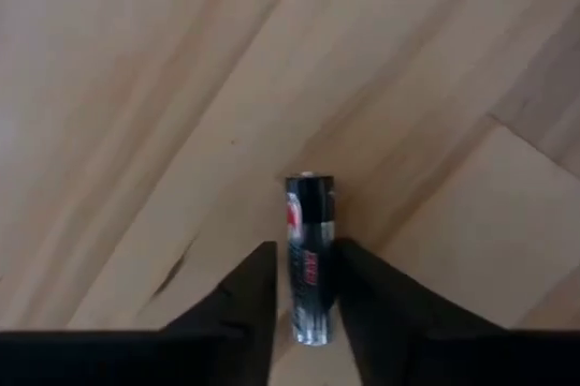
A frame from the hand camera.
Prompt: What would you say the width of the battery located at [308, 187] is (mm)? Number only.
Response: 12

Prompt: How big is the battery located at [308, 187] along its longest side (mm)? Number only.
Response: 49

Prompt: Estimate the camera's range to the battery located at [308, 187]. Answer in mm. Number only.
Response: 92

